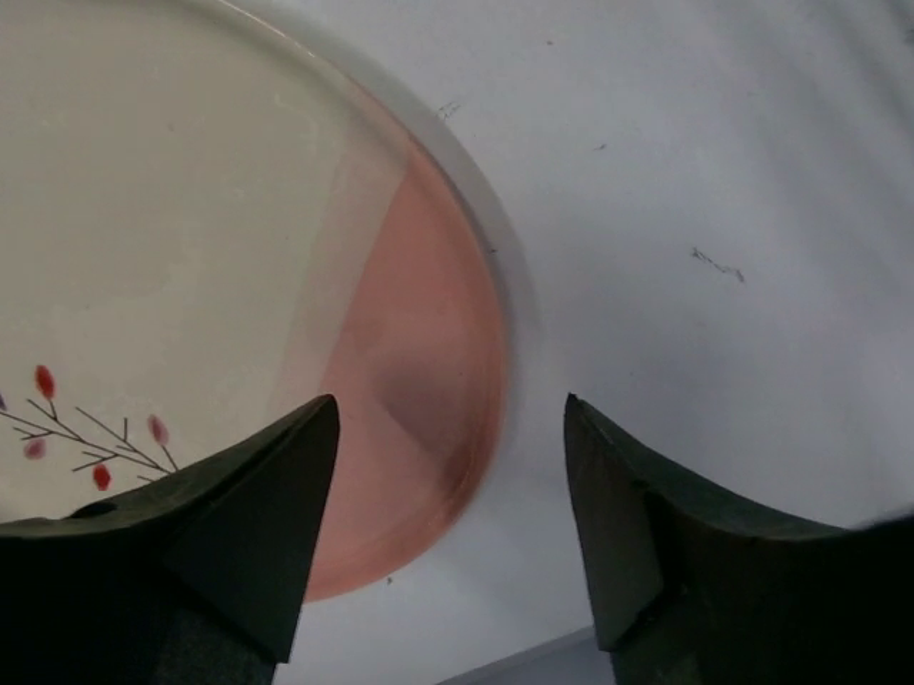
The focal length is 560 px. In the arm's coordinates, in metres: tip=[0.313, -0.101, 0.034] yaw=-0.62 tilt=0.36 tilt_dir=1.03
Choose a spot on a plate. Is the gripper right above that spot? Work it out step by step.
Plate: pixel (236, 246)
Where the gripper would land: (452, 377)
Error right in the image ≈ -0.058 m
Error up in the image ≈ 0.038 m
Image right, in the arm's axes = (cos(yaw), sin(yaw)) = (cos(-0.62), sin(-0.62)) = (0.814, -0.581)
Image up, in the arm's axes = (-sin(yaw), cos(yaw)) = (0.581, 0.814)
Move = error right × image right + error up × image up = -0.058 × (0.814, -0.581) + 0.038 × (0.581, 0.814) = (-0.025, 0.065) m
Target = tip + move = (0.313, -0.101) + (-0.025, 0.065) = (0.288, -0.036) m
Length of the move = √((-0.025)² + 0.065²) = 0.070 m
Lined up (within 0.02 m)? 0.070 ≥ 0.02, so no
